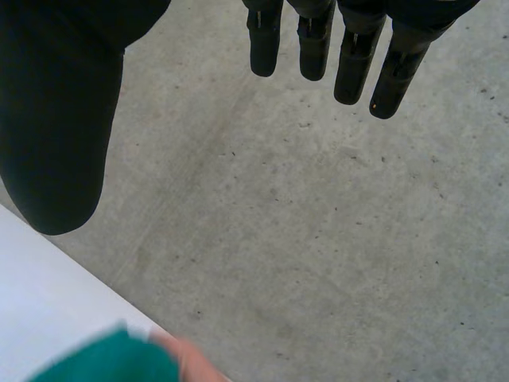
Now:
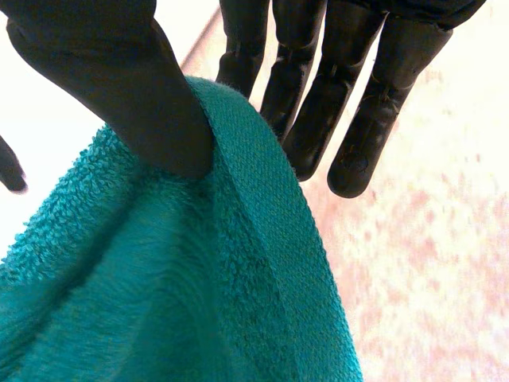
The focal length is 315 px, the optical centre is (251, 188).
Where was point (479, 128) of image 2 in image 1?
[310, 118]
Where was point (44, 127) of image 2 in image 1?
out of view
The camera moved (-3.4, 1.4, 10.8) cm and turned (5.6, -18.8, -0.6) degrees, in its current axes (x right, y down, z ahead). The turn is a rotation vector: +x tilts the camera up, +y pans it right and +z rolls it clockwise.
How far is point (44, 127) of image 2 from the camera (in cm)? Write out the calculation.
Same point in image 1: out of view, so can't triangulate
Depth by eye ≈ 72.9 cm
